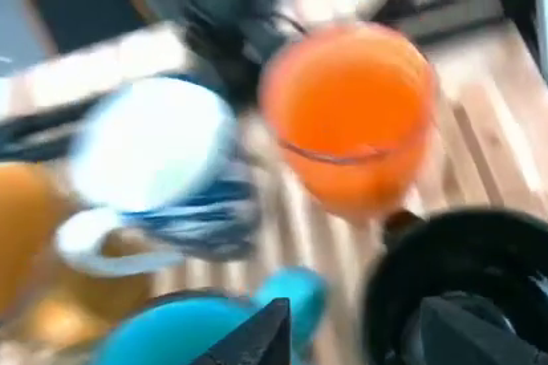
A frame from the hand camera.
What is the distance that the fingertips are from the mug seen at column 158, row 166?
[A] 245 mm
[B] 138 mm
B

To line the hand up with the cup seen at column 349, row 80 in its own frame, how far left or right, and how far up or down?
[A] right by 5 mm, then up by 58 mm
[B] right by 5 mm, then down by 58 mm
A

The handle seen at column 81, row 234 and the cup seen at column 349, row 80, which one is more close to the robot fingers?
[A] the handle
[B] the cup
B

